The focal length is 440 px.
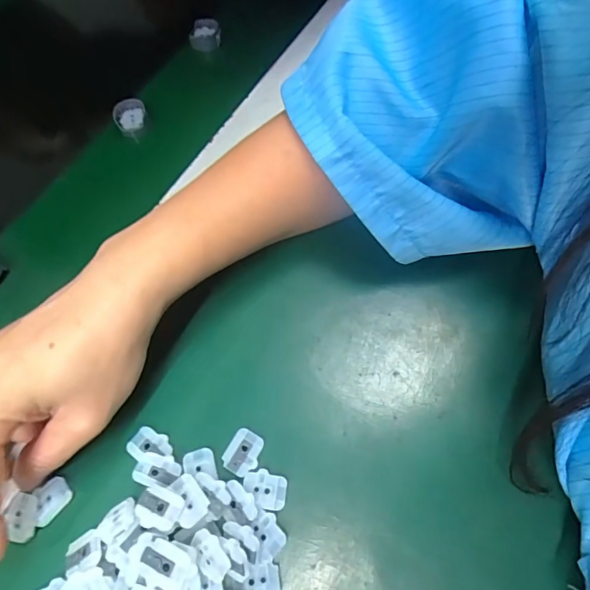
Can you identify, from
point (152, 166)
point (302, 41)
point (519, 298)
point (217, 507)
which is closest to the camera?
point (217, 507)

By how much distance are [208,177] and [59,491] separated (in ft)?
0.58

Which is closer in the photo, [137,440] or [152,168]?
[137,440]

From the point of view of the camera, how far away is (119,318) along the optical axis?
7.79 inches

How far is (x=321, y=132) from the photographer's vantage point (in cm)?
21.7

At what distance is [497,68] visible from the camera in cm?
18.8

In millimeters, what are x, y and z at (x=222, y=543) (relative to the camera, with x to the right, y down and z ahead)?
(-32, 112, 196)

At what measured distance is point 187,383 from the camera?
0.26 meters

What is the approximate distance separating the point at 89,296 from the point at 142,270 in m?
0.03

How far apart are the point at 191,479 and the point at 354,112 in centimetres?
20.2

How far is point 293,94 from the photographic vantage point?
227mm

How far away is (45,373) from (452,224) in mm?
205

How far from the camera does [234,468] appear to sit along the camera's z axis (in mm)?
221

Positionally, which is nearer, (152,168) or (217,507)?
(217,507)

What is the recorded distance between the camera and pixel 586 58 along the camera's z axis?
0.16 m

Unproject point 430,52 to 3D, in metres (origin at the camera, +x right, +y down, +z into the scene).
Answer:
(0.067, -0.119, 0.214)

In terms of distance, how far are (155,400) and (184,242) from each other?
100 mm

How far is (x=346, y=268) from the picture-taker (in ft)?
0.91

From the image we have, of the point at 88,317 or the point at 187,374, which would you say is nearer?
the point at 88,317

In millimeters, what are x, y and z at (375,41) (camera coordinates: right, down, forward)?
(42, -133, 228)

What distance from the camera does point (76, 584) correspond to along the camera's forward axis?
0.20 m

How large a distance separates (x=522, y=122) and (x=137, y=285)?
189mm

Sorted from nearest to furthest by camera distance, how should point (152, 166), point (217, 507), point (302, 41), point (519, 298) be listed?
point (217, 507) < point (519, 298) < point (302, 41) < point (152, 166)
